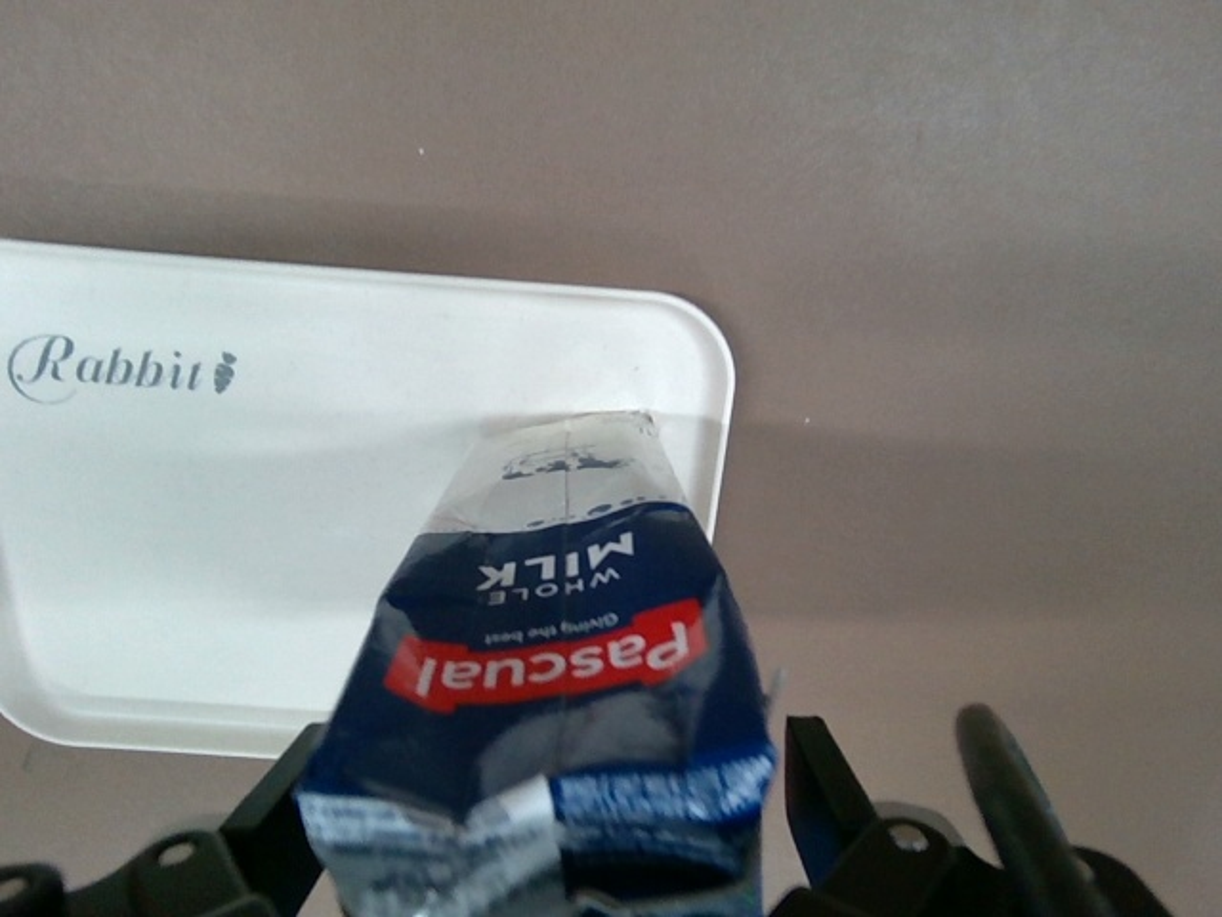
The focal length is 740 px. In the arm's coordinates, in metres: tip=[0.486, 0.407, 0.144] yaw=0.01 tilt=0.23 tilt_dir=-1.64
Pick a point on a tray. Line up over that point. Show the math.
Tray: pixel (231, 518)
Spot straight below the gripper: (591, 491)
Gap right in the picture ≈ -0.143 m
Gap up in the picture ≈ -0.008 m
Picture right, in the arm's axes = (cos(yaw), sin(yaw)) = (cos(0.01), sin(0.01)) = (1.000, 0.010)
Picture up, in the arm's axes = (-sin(yaw), cos(yaw)) = (-0.010, 1.000)
Move = gap right * picture right + gap up * picture up = -0.143 * (1.000, 0.010) + (-0.008) * (-0.010, 1.000) = (-0.143, -0.009) m
New position = tip + move = (0.486, 0.407) + (-0.143, -0.009) = (0.343, 0.398) m
Length of the move = sqrt((-0.143)^2 + (-0.009)^2) = 0.143 m
Lined up before the move (within 0.02 m)? 0.143 >= 0.02, so no
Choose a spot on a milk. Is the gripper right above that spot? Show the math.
Milk: pixel (556, 669)
Spot straight below the gripper: (591, 491)
Gap right in the picture ≈ 0.002 m
Gap up in the picture ≈ 0.040 m (measured parallel to the ground, though from here the point appears below the landing spot)
Picture right, in the arm's axes = (cos(yaw), sin(yaw)) = (cos(0.01), sin(0.01)) = (1.000, 0.010)
Picture up, in the arm's axes = (-sin(yaw), cos(yaw)) = (-0.010, 1.000)
Move = gap right * picture right + gap up * picture up = 0.002 * (1.000, 0.010) + 0.040 * (-0.010, 1.000) = (0.002, 0.040) m
New position = tip + move = (0.486, 0.407) + (0.002, 0.040) = (0.488, 0.447) m
Length of the move = sqrt(0.002^2 + 0.040^2) = 0.040 m
Lined up (within 0.02 m)? 0.040 >= 0.02, so no
